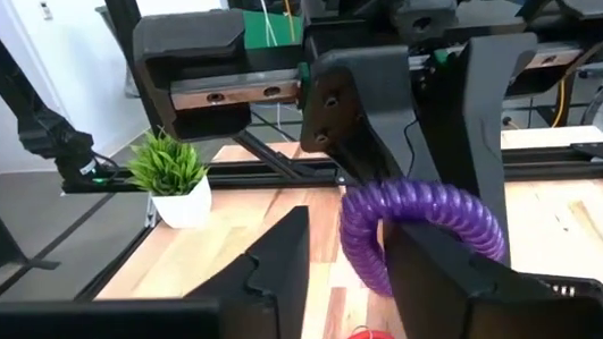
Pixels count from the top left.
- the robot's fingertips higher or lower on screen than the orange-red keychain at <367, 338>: higher
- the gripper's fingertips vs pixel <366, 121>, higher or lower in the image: lower
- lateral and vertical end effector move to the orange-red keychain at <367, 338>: 4.1 centimetres right, 25.2 centimetres down
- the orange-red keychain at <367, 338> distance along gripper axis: 19.1 centimetres
